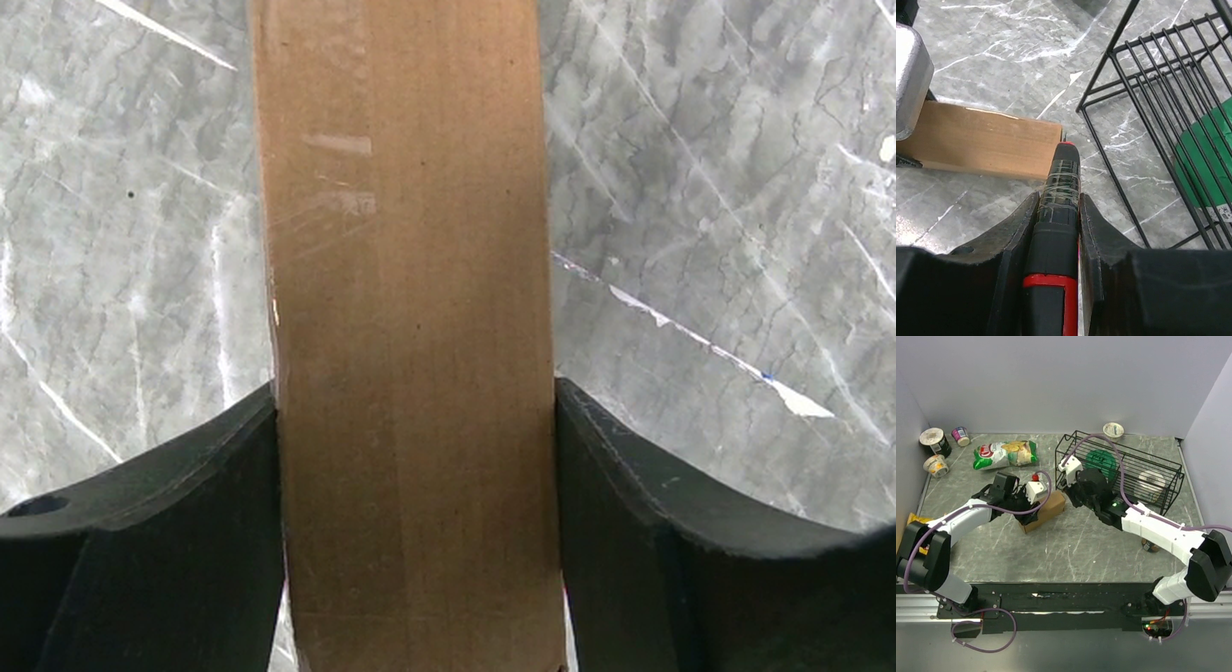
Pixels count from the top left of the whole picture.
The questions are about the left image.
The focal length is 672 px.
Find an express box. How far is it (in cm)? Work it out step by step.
Location: (397, 240)
Endpoints: (271, 310), (549, 291)
Span in pixels = sqrt((549 - 271)^2 + (310 - 291)^2) = 279 px
Real span: about 5.1 cm
Depth = focal length * real span / span in pixels = 672 * 5.1 / 279 = 12.3 cm
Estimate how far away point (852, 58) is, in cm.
21.5
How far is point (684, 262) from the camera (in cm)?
21.8
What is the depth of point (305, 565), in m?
0.119
